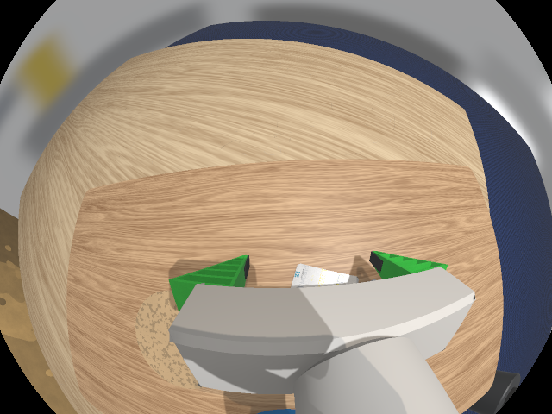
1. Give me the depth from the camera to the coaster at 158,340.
119 millimeters
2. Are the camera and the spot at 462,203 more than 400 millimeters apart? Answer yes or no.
no
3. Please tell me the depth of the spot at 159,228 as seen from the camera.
168 millimeters
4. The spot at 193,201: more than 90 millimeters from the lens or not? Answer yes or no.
yes
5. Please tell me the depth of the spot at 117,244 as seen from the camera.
163 millimeters
